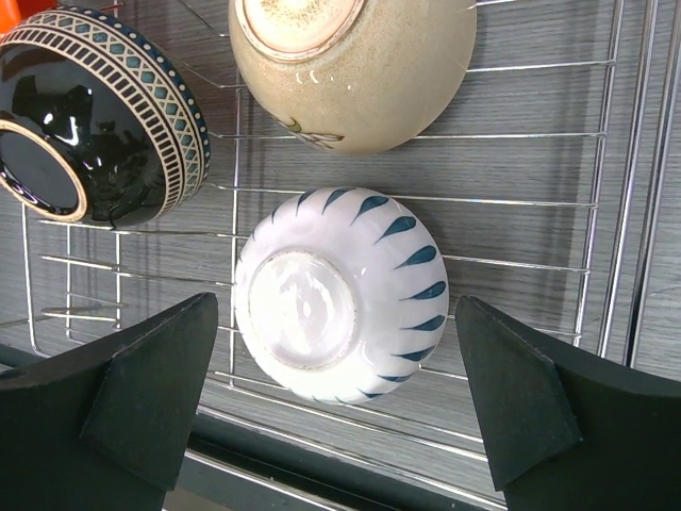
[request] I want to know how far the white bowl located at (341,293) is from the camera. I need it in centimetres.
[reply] ~17 cm
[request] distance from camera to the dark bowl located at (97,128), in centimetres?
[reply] ~18 cm
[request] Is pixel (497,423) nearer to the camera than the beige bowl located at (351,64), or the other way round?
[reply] pixel (497,423)
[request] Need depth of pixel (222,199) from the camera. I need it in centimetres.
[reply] ~29 cm
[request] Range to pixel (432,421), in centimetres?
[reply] ~25 cm
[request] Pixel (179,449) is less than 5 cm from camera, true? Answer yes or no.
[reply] no
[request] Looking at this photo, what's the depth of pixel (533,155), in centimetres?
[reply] ~21 cm
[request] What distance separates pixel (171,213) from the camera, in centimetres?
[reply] ~31 cm
